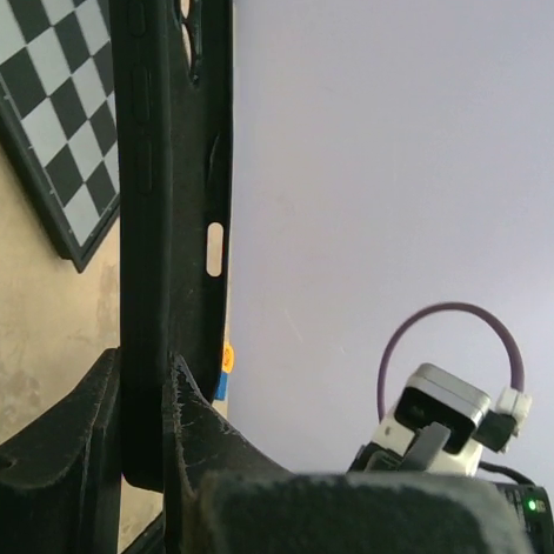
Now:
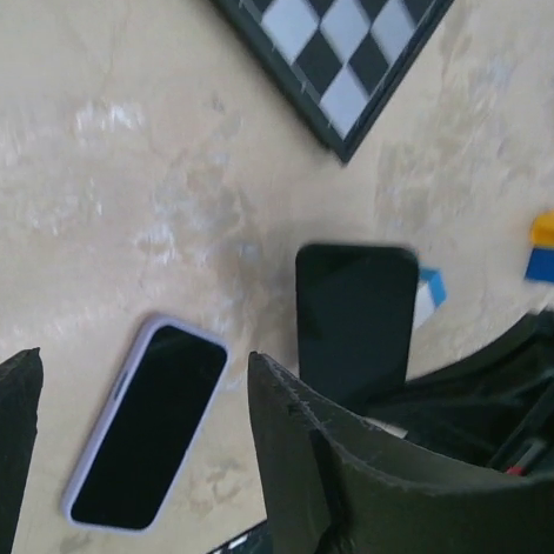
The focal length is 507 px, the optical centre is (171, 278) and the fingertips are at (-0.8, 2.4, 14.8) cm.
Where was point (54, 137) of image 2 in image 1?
out of view
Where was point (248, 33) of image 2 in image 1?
[8, 126]
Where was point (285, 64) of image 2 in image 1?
[39, 165]
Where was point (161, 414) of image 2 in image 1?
out of view
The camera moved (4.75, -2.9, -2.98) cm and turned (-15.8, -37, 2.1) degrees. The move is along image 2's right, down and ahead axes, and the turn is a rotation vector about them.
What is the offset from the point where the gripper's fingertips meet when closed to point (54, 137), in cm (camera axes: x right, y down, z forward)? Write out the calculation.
Match in image 1: out of view, so can't triangulate
Estimated depth ≈ 28.7 cm
Right of the camera = (x - centre x) × depth / focal length = (54 - 171) × 28.7 / 507 = -6.6 cm
Down from the camera = (y - centre y) × depth / focal length = (137 - 278) × 28.7 / 507 = -8.0 cm
From the fingertips = (right, down, depth) - fingertips = (-6.6, -8.0, 28.7) - (-0.8, 2.4, 14.8) = (-5.8, -10.4, 13.9) cm
Between the fingers? no
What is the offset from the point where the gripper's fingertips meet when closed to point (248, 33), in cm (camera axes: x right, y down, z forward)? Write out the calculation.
Match in image 1: (8, 126)
Lens distortion: small
Without the rotation = (8, 126) rotated by (15.8, 37, -2.1) degrees = (341, -49)
Parallax in x = 341 - 248 = 93 px
Pixels from centre = 341 - 171 = 170 px
Depth = (focal length × move right - pixels from centre × move ahead) / parallax = (507 × 4.75 - 170 × (-2.98)) / 93 = (2408.25 - (-506.6)) / 93 = 2914.85 / 93 = 31.3 cm
Right of the camera = (x - centre x) × depth / focal length = (248 - 171) × 31.3 / 507 = 4.8 cm
Down from the camera = (y - centre y) × depth / focal length = (33 - 278) × 31.3 / 507 = -15.1 cm
From the fingertips = (right, down, depth) - fingertips = (4.8, -15.1, 31.3) - (-0.8, 2.4, 14.8) = (5.6, -17.5, 16.5) cm
Between the fingers? no
